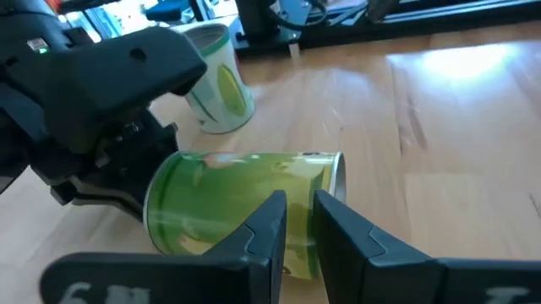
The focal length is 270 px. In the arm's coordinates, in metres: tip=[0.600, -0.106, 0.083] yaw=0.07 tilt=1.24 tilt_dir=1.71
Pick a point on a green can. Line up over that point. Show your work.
Green can: pixel (209, 188)
Spot straight below the gripper: (300, 214)
Error right in the picture ≈ -0.042 m
Error up in the picture ≈ 0.018 m
Picture right, in the arm's axes = (cos(yaw), sin(yaw)) = (cos(0.07), sin(0.07)) = (0.998, 0.070)
Picture up, in the arm's axes = (-sin(yaw), cos(yaw)) = (-0.070, 0.998)
Move = error right * picture right + error up * picture up = -0.042 * (0.998, 0.070) + 0.018 * (-0.070, 0.998) = (-0.043, 0.015) m
New position = tip + move = (0.600, -0.106) + (-0.043, 0.015) = (0.557, -0.091) m
Length of the move = sqrt((-0.043)^2 + 0.015^2) = 0.046 m
Already lined up (within 0.02 m)? 0.046 >= 0.02, so no
